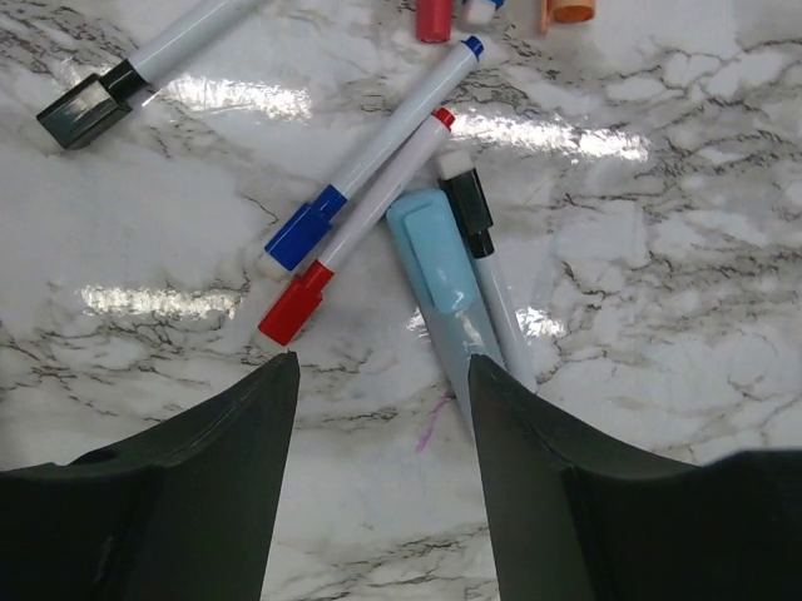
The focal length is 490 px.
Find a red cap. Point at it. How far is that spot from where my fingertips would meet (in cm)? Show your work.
Where the fingertips would meet: pixel (383, 368), depth ~ 14.9 cm
Red cap: pixel (302, 297), depth ~ 18.1 cm
Forward = object depth - fingertip depth = 18.1 - 14.9 = 3.2 cm
Right of the fingertips ~ -3.1 cm
Down from the fingertips ~ -2.2 cm
Total distance = sqrt(forward**2 + right**2 + down**2) = sqrt(3.2**2 + (-3.1)**2 + (-2.2)**2) = 5.0 cm
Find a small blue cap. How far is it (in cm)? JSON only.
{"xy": [471, 43], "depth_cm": 16.8}
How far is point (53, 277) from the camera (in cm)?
17.5
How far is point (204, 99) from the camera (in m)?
0.167
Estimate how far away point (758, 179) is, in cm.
21.0
